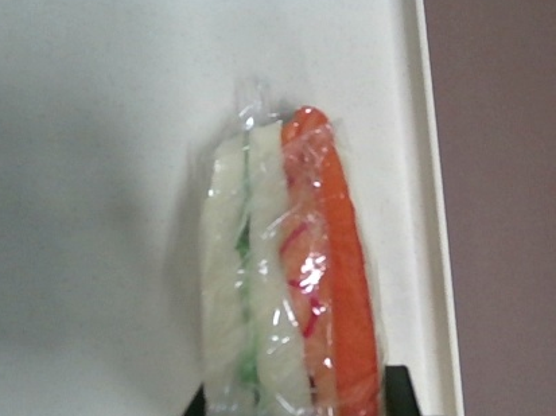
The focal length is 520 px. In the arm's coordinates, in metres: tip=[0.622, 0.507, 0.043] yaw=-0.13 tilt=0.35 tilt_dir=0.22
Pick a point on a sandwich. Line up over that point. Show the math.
Sandwich: at (294, 330)
Spot straight below the gripper: (313, 387)
Gap right in the image ≈ -0.009 m
Gap up in the image ≈ 0.023 m
Image right, in the arm's axes = (cos(yaw), sin(yaw)) = (cos(-0.13), sin(-0.13)) = (0.992, -0.130)
Image up, in the arm's axes = (-sin(yaw), cos(yaw)) = (0.130, 0.992)
Move = gap right × image right + gap up × image up = -0.009 × (0.992, -0.130) + 0.023 × (0.130, 0.992) = (-0.006, 0.024) m
New position = tip + move = (0.622, 0.507) + (-0.006, 0.024) = (0.616, 0.531) m
Distance to move = √((-0.006)² + 0.024²) = 0.025 m
Lined up before the move (within 0.02 m)? 0.025 ≥ 0.02, so no
